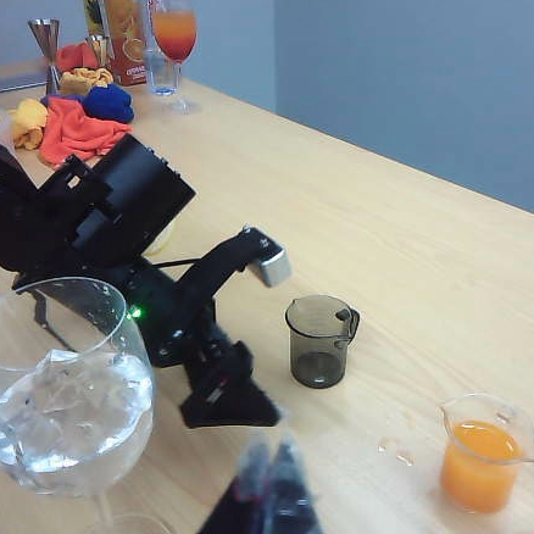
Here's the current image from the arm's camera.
How broad is the measuring cup seen at [322, 323]? In centimeters, please. Leave out the unit.
5
Camera-to-measuring cup seen at [322, 323] range? In centimeters, please. Leave out the unit.
49
How much length does the measuring cup seen at [322, 323] have? In centimeters, please. Leave out the unit.
8
